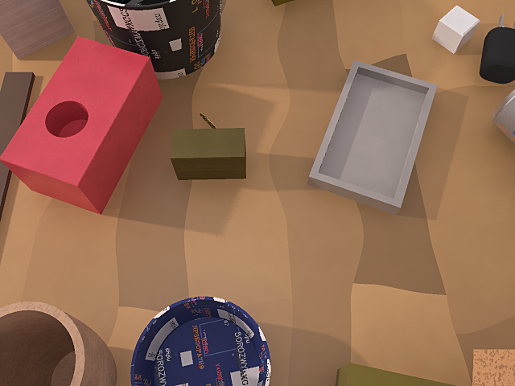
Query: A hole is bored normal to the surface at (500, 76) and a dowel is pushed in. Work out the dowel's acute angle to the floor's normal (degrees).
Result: 90
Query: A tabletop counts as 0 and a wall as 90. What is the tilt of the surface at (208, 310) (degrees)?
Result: 80
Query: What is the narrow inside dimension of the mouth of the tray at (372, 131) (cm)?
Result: 5.9
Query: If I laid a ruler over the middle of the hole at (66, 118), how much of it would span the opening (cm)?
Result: 3.0
